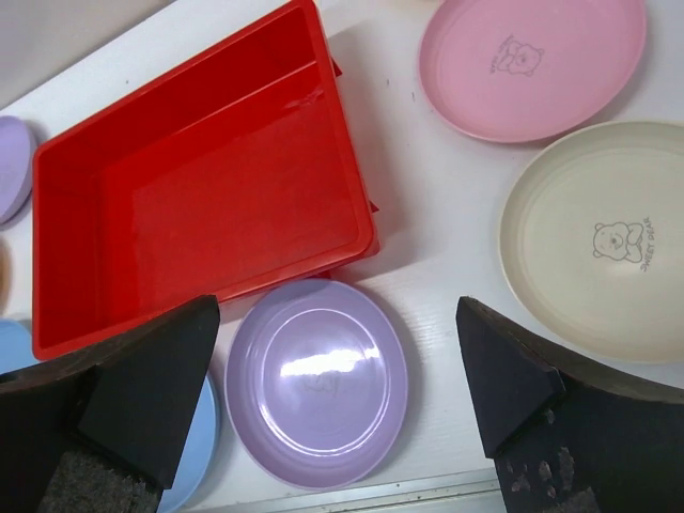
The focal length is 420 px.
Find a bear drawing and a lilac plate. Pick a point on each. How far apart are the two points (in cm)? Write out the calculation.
Bear drawing: at (616, 241), depth: about 35.2 cm
Lilac plate: at (316, 382), depth: about 43.0 cm
Offset across the image: about 29.6 cm
Depth offset = 43.0 - 35.2 = 7.8 cm
Straight-line distance = sqrt(offset across the image^2 + depth offset^2) = sqrt(29.6^2 + 7.8^2) = 30.6 cm
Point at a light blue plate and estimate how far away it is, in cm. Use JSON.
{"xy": [203, 435], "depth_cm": 46.5}
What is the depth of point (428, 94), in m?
0.43
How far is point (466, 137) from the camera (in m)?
0.42
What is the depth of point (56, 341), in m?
0.50
